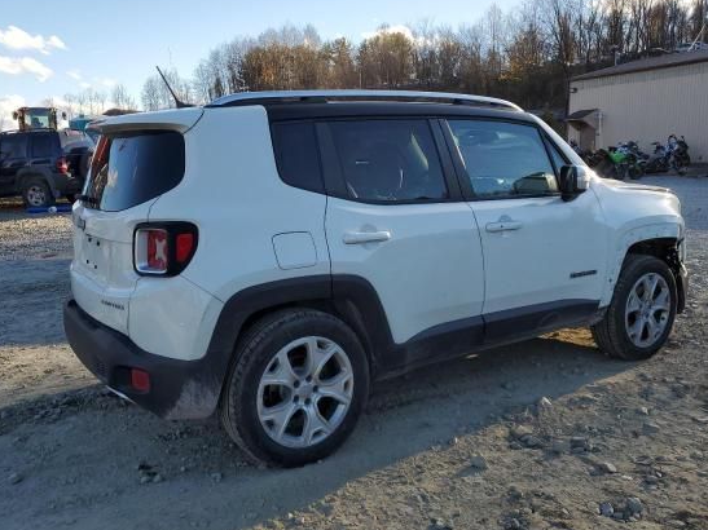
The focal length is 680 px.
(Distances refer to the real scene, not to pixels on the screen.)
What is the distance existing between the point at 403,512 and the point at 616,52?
60.5m

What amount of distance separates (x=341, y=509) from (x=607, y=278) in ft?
8.73

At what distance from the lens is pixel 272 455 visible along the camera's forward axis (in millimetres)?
3412

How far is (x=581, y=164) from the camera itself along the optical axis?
15.4ft

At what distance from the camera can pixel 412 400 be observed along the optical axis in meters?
4.39

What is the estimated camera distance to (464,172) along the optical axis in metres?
4.12

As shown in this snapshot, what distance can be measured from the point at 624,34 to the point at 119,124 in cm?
6578

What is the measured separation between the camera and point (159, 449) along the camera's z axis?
3787mm

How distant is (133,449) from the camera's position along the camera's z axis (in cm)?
378

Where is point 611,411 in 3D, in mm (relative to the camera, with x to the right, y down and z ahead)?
(1572, 897, 4134)

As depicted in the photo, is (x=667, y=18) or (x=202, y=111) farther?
(x=667, y=18)

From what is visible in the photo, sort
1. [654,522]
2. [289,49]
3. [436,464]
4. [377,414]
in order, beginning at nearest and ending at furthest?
[654,522] → [436,464] → [377,414] → [289,49]

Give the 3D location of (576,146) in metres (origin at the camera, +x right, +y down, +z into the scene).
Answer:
(10.80, -5.75, 32.96)

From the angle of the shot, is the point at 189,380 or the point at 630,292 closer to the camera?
the point at 189,380

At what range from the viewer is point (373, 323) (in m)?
3.65

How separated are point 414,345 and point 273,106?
1.53 m

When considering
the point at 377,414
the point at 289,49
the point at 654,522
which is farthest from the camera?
the point at 289,49

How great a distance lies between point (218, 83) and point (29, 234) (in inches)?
1166

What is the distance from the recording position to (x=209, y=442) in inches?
151

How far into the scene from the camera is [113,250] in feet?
11.1

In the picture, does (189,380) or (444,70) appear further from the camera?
(444,70)

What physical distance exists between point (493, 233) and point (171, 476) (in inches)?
89.8

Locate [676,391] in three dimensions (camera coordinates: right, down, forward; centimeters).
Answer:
(212, 83, 445)
